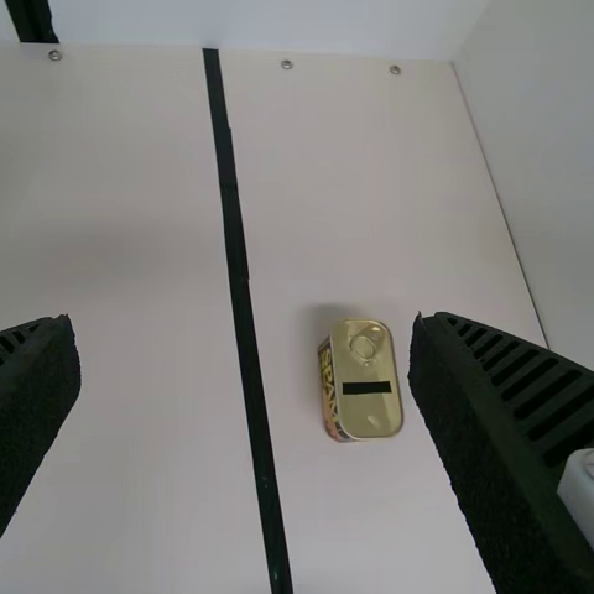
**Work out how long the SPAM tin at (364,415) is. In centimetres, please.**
9.9

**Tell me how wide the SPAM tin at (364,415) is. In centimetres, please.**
6.5

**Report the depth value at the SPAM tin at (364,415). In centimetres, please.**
39.0

